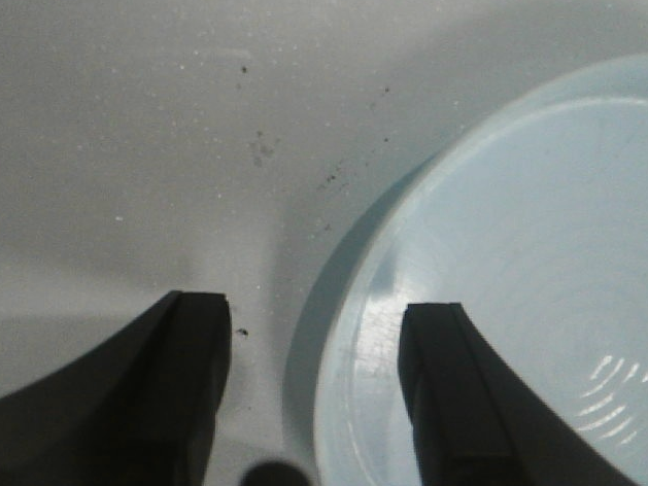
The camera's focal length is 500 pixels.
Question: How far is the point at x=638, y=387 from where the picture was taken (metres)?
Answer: About 0.180 m.

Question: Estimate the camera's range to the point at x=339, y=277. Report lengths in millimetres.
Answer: I'd estimate 146 mm.

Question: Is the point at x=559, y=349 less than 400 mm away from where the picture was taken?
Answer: Yes.

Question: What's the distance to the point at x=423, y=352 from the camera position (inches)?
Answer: Somewhere near 3.8 in.

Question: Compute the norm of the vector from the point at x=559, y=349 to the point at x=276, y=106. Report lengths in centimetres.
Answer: Looks like 12.1 cm.

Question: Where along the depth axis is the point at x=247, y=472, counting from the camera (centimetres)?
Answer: Somewhere near 15.9 cm.

